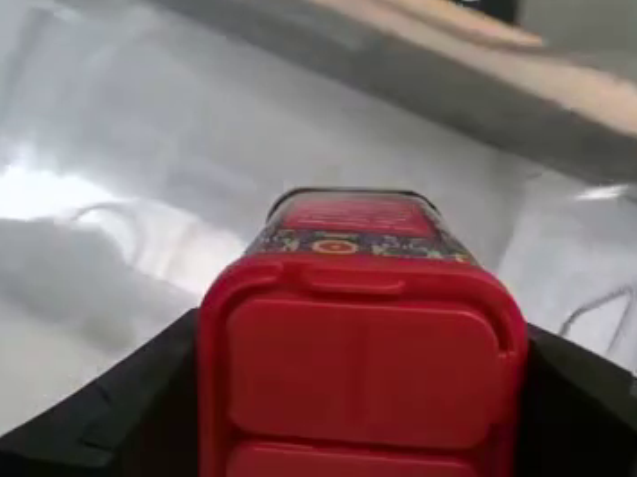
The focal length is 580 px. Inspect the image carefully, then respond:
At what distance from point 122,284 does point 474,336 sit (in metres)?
0.21

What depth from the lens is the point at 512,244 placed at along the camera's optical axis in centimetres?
24.2

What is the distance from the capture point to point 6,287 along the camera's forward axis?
10.29 inches

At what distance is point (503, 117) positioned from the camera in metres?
0.23

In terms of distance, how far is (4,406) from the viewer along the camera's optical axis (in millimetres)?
263

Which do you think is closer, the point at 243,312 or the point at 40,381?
the point at 243,312

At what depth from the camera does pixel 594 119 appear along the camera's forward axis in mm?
228

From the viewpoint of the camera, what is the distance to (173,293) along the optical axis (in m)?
0.26

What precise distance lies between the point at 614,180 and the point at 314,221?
0.17 m

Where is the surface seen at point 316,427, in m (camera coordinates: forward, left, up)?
(0.081, 0.000, -0.026)

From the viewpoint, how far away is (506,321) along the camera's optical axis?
0.261 feet

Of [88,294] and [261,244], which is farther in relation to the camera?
[88,294]

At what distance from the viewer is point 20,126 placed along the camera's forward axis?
0.26m

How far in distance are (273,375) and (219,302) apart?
1.3 cm

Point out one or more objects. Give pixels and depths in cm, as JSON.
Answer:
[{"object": "red-capped spice tin", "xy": [357, 377], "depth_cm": 8.0}]

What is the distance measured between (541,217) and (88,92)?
0.20m

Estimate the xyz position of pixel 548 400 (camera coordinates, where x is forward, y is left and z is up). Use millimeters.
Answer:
(78, -30, -22)

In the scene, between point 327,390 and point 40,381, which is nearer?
point 327,390
